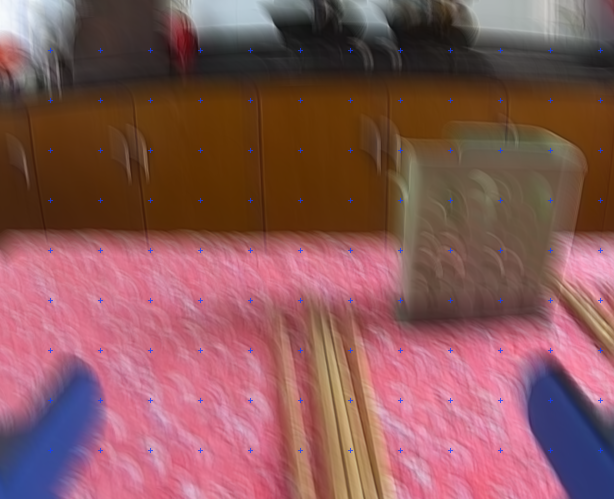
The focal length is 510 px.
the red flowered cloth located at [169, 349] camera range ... 0.35 m
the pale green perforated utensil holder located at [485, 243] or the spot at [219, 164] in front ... the pale green perforated utensil holder located at [485, 243]
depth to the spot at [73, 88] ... 1.35 m
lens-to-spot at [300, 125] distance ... 1.42 m
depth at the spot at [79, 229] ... 1.52 m
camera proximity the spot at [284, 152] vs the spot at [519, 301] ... the spot at [519, 301]
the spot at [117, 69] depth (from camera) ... 1.65 m
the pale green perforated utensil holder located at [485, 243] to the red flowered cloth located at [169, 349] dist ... 0.24 m
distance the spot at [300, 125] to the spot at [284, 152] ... 0.09 m
